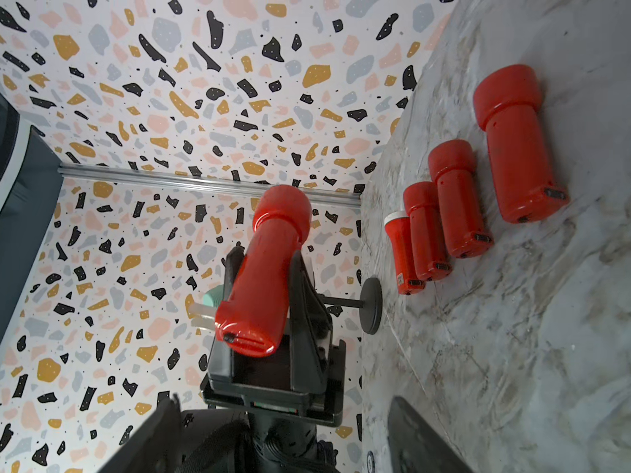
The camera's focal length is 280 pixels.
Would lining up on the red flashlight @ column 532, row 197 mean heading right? Yes
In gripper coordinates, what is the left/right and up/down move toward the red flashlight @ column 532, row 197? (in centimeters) Move 18.2 cm right and 2.8 cm up.
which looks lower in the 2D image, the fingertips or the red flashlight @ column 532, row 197 In the 2D image, the fingertips appear lower than the red flashlight @ column 532, row 197.
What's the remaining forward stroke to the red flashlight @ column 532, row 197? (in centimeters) I'd say 14.2 cm.
